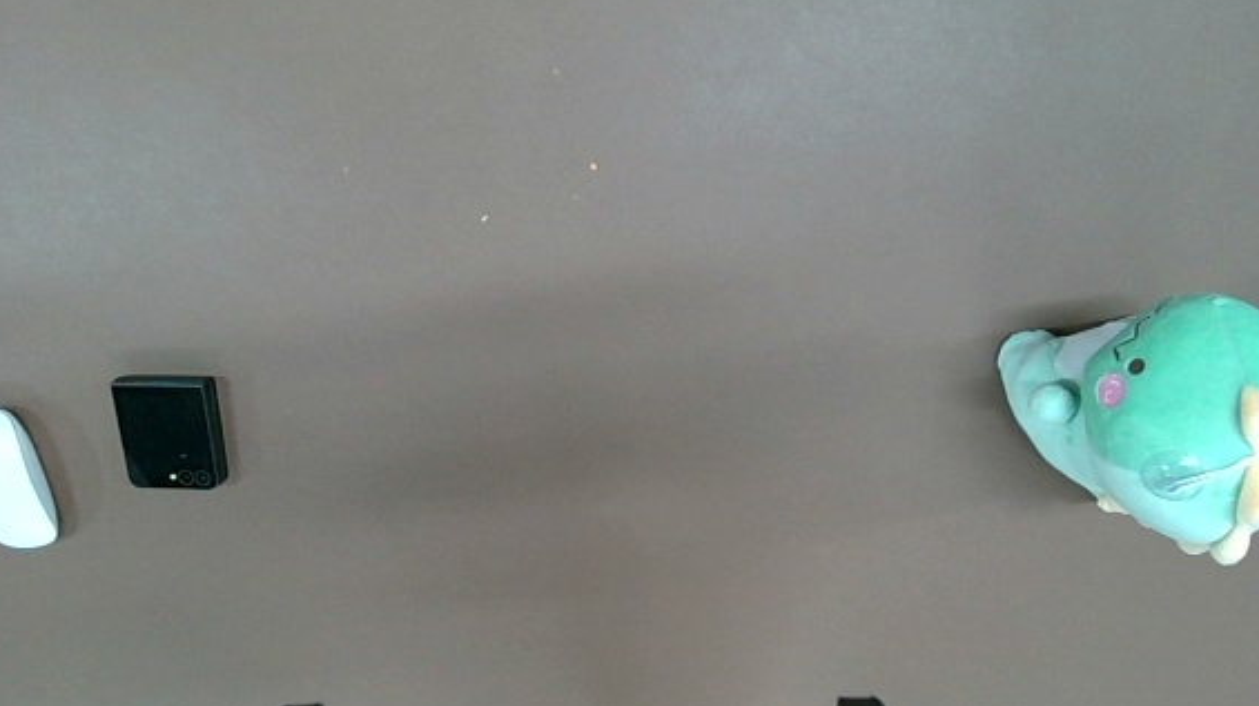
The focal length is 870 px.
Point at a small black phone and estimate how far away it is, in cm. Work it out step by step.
Position in the image: (170, 430)
Edge pixels: (121, 433), (221, 433)
Size in the image = 221 - 121 = 100 px
Actual size ≈ 7.6 cm
Distance from the camera = focal length * actual size / size in the image = 870 * 7.6 / 100 = 66.1 cm
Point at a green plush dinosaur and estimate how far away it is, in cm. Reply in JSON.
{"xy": [1168, 417], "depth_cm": 40.1}
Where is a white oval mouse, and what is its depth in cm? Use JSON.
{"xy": [7, 477], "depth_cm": 65.3}
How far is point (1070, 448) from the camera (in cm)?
49.7
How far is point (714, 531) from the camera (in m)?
0.622
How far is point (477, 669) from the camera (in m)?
0.674
